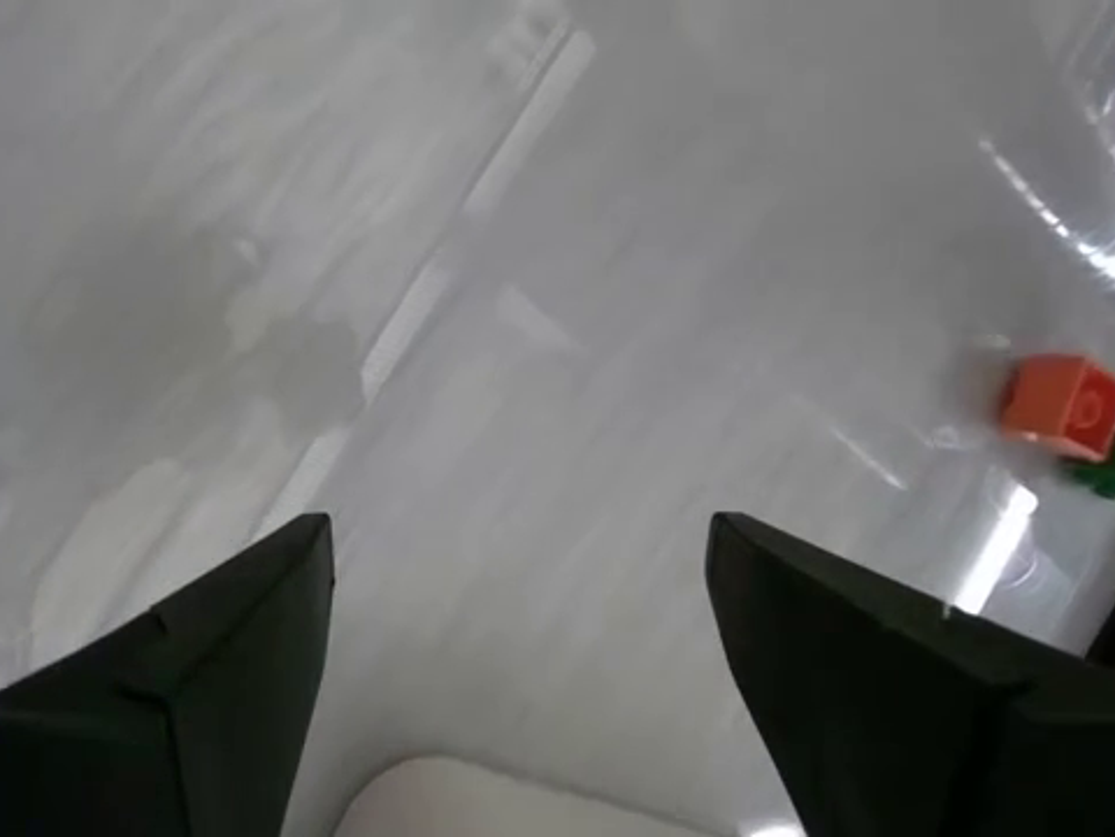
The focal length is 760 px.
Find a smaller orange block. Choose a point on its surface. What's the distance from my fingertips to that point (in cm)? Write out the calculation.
Where the fingertips would meet: at (521, 551), depth ≈ 10.9 cm
Smaller orange block: at (1065, 398), depth ≈ 27.8 cm
Forward = object depth - fingertip depth = 27.8 - 10.9 = 16.9 cm
Right of the fingertips ≈ 21.7 cm
Down from the fingertips ≈ -2.7 cm
Straight-line distance = √(forward² + right² + down²) = √(16.9² + 21.7² + (-2.7)²) = 27.6 cm
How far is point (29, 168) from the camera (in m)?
0.165
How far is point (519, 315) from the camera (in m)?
0.215
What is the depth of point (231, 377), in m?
0.189
